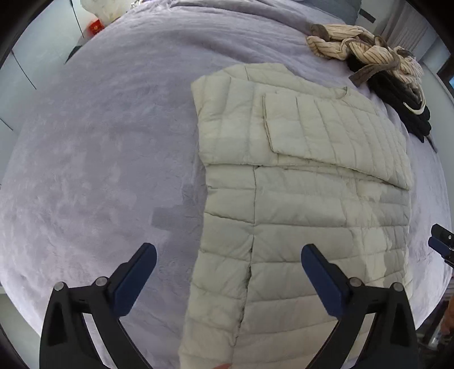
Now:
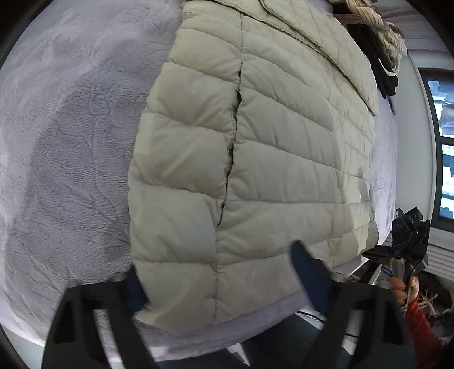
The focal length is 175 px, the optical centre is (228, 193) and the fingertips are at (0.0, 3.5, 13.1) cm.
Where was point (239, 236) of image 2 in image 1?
[247, 351]
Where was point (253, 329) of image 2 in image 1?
out of view
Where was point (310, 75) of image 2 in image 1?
[323, 211]
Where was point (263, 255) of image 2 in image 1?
[266, 361]
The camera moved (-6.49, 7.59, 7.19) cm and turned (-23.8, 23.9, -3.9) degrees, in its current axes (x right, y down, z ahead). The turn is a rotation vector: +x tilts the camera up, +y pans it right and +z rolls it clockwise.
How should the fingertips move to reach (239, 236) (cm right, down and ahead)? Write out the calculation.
Same point in image 1: (247, 351)
Lens distortion: too large to triangulate
Depth ≈ 11.6 cm
Right of the camera = (x - centre x) * depth / focal length = (239 - 228) * 11.6 / 175 = 0.7 cm
Down from the camera = (y - centre y) * depth / focal length = (236 - 193) * 11.6 / 175 = 2.9 cm
From the fingertips = (right, down, depth) - fingertips = (0.7, 2.9, 11.6) - (0.0, 3.5, 13.1) = (0.7, -0.6, -1.5) cm
Would the fingertips close on that exact spot? yes
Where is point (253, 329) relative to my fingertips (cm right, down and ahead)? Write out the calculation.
Same point in image 1: out of view, so can't triangulate
Depth ≈ 13.9 cm
Right of the camera ≈ 2.6 cm
Down from the camera ≈ 14.1 cm
From the fingertips = (right, down, depth) - fingertips = (2.6, 14.1, 13.9) - (0.0, 3.5, 13.1) = (2.6, 10.6, 0.8) cm
Would the fingertips close on that exact spot? no
